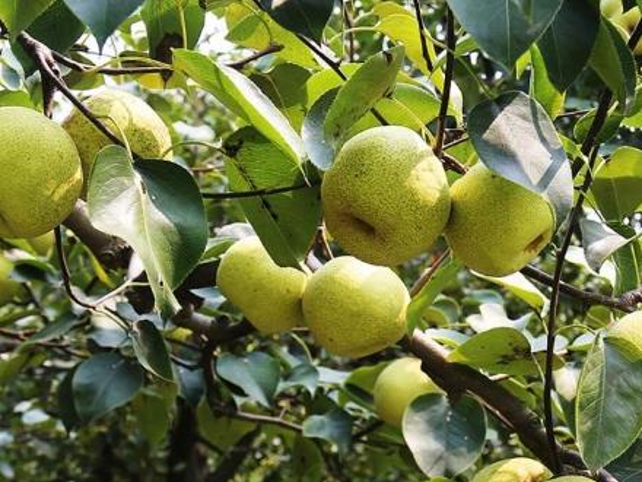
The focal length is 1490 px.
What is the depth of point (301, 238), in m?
0.987
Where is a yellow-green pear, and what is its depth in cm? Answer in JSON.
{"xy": [13, 173], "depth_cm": 88.7}
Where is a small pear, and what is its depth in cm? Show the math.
Position in the image: (385, 196)
Edge pixels: (381, 263), (390, 126)
Size in pixels = √((390 − 381)² + (263 − 126)²) = 137 px
Actual size ≈ 8.4 cm
Depth = focal length × actual size ÷ size in pixels = 1490 × 8.4 ÷ 137 = 91.4 cm
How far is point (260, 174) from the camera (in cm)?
98.4
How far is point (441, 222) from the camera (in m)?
0.927
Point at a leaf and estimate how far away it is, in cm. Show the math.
Position in the image: (151, 215)
Edge pixels: (108, 146), (186, 275)
Size in pixels = √((186 − 108)² + (275 − 146)²) = 151 px
Actual size ≈ 8.6 cm
Depth = focal length × actual size ÷ size in pixels = 1490 × 8.6 ÷ 151 = 84.9 cm
